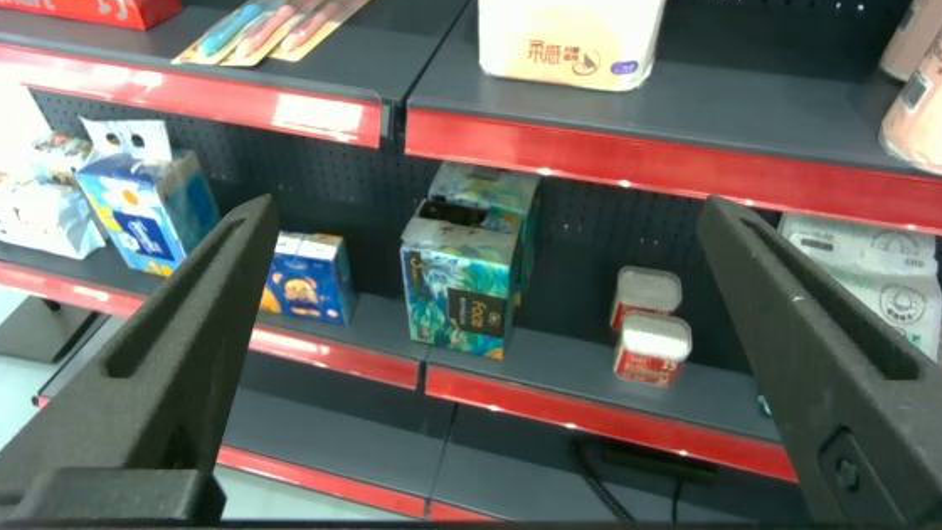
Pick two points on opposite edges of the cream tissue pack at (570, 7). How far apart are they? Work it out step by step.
True size ≈ 15.1 cm
Opposite edges: (480, 7), (663, 7)
Apparent size = 663 - 480 = 183 px
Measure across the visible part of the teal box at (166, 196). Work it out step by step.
True size ≈ 16.0 cm
Opposite edges: (108, 231), (204, 175)
Apparent size = sqrt((204 - 108)^2 + (231 - 175)^2) = 111 px
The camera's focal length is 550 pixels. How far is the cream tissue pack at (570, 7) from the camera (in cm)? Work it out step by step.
Distance from the camera = focal length * true size / apparent size = 550 * 15.1 / 183 = 45.4 cm
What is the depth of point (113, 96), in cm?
54.8
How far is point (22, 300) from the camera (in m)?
1.355
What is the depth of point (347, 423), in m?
1.024
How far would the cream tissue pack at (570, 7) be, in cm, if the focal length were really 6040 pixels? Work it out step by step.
Distance from the camera = focal length * true size / apparent size = 6040 * 15.1 / 183 = 498.4 cm
